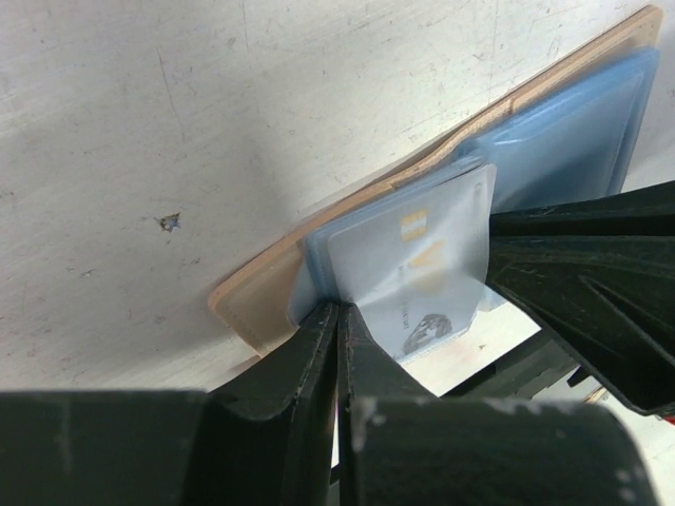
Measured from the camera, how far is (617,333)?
0.476 feet

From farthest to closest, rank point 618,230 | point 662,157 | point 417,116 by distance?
point 662,157
point 618,230
point 417,116

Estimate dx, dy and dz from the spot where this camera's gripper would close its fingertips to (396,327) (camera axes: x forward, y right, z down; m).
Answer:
(0.010, 0.021, 0.007)

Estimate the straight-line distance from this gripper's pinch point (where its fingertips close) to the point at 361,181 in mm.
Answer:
47

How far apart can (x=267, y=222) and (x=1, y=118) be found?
0.057m

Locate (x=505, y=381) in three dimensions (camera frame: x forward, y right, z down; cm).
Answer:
(33.0, 12.4, 9.4)

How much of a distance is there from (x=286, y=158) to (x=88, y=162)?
0.040 meters

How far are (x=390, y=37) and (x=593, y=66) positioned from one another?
0.081 metres

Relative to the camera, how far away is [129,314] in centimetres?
11.3

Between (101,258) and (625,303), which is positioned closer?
(101,258)

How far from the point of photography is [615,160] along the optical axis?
0.171m

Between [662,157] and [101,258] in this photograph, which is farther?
[662,157]

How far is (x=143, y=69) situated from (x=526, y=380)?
341 millimetres

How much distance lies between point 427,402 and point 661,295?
132 millimetres

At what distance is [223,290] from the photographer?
122mm

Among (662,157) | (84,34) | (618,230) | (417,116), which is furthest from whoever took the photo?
(662,157)

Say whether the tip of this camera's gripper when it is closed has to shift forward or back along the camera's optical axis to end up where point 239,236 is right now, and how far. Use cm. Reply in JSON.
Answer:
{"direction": "back", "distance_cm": 3.5}

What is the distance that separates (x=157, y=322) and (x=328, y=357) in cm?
4.8

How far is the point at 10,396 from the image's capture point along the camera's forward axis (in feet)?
0.111

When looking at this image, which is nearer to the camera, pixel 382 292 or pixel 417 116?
pixel 417 116

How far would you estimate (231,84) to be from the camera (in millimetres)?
87

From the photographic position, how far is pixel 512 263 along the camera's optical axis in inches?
5.78

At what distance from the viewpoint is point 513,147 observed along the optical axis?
5.36 inches

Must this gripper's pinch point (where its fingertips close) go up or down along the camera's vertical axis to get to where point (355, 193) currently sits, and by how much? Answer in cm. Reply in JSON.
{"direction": "up", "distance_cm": 3.5}

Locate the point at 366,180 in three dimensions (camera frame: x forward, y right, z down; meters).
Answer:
(0.124, 0.008, -0.020)

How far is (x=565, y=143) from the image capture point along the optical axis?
0.147 meters

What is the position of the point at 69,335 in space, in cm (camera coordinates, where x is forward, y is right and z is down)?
(10.8, -6.3, 1.9)
